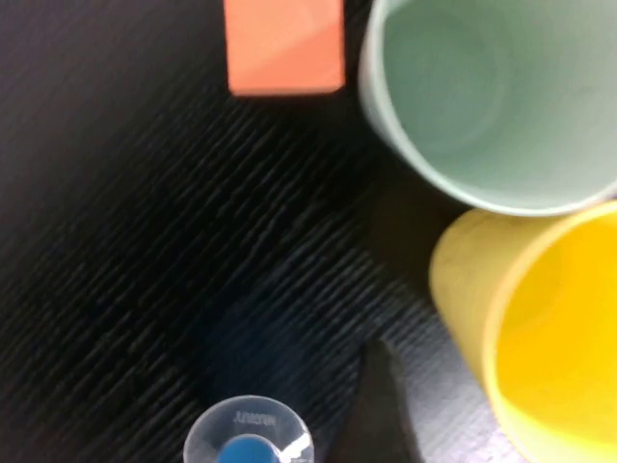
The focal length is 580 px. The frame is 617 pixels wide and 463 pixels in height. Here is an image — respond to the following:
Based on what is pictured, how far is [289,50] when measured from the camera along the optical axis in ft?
0.622

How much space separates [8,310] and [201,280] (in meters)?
0.077

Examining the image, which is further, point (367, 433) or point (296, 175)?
point (296, 175)

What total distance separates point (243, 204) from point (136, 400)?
0.301 feet

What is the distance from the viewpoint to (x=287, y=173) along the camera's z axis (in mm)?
237

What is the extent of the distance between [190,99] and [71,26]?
5.2 cm

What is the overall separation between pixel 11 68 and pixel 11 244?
0.068m

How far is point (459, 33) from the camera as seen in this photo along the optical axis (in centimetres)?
23.7

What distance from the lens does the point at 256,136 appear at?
23.5 cm

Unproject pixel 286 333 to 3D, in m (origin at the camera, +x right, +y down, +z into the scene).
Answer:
(-0.010, 0.040, 0.243)

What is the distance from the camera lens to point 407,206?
241 millimetres

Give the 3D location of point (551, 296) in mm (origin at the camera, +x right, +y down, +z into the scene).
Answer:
(99, 24, 242)

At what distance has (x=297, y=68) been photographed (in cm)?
19.0

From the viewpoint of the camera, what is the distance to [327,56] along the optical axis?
7.48 inches

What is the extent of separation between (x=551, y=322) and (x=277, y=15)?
0.522 ft

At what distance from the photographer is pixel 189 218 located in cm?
23.6

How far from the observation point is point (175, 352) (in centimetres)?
24.1

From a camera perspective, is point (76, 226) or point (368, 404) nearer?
point (368, 404)

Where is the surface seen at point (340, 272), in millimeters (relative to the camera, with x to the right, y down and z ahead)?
(13, 15, 243)

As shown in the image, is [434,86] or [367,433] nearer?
[367,433]

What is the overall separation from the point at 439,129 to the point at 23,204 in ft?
0.551
